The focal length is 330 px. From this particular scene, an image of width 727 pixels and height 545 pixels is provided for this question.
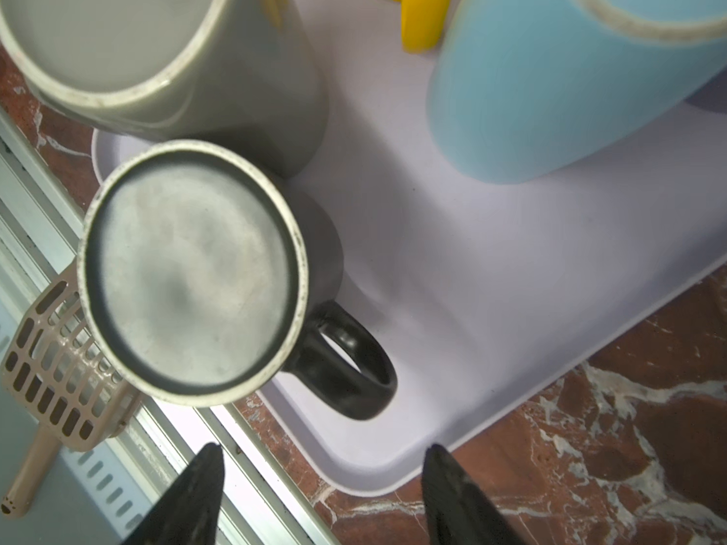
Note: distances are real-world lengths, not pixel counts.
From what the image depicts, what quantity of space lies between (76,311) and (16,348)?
4.5 centimetres

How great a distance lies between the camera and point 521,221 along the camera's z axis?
186 mm

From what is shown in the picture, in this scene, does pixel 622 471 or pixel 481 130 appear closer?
pixel 481 130

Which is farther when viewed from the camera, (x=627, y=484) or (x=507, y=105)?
(x=627, y=484)

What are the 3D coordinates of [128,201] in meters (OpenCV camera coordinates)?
(-0.079, -0.022, 0.101)

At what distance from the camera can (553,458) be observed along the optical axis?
200 mm

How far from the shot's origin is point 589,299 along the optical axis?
0.188m

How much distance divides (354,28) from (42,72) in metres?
0.149

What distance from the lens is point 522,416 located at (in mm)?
199

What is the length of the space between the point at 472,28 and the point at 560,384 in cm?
17.1

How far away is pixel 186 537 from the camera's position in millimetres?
65

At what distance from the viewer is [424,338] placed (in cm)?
19.4

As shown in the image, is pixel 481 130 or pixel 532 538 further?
pixel 532 538

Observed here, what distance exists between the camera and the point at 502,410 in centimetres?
18.4

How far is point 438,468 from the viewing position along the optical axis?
0.084 metres

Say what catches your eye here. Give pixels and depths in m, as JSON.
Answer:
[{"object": "black mug", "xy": [191, 273], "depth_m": 0.104}]

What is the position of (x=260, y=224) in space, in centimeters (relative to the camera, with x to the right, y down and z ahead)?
(-3.3, -1.4, 10.1)

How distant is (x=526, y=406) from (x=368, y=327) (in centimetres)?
9.6
